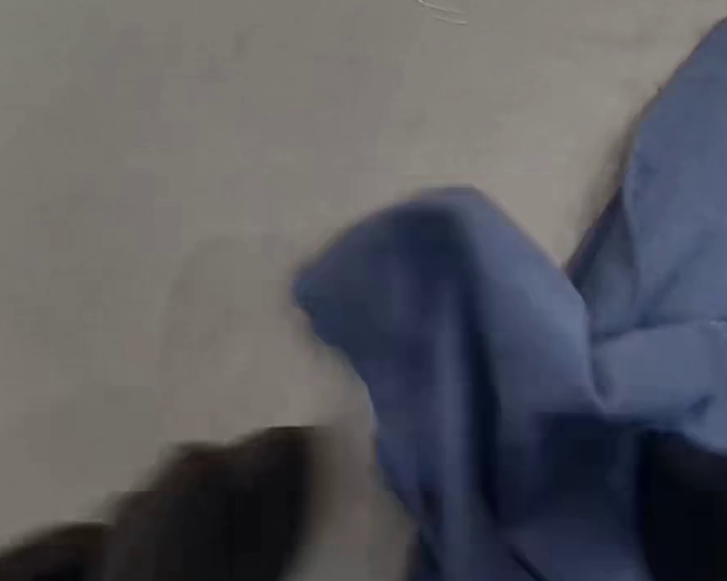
Input: Estimate depth: the spot at pixel (211,203). (Unit: mm) A rough figure will do. Tell me briefly.
Output: 139 mm or so.
Input: Estimate depth: the spot at pixel (642,209). (Unit: mm) A rough figure will do. Tell me briefly.
Output: 152 mm or so.
Input: Estimate depth: the spot at pixel (415,181). (Unit: mm) A rough figure will do. Tell me briefly.
Output: 148 mm or so.
Input: Estimate depth: the spot at pixel (365,305). (Unit: mm) A rough figure will do. Tell me briefly.
Output: 130 mm or so.
Input: Estimate depth: the spot at pixel (122,378). (Unit: mm) A rough figure will do. Tell me briefly.
Output: 123 mm or so.
Input: Estimate depth: the spot at pixel (130,204). (Unit: mm) A rough figure will do. Tell me briefly.
Output: 136 mm or so.
Input: How long would a straight line from the spot at pixel (642,209) to the spot at pixel (415,181) be? (Unit: mm) A rough figure will do. Tell me briefly.
Output: They're about 87 mm apart.
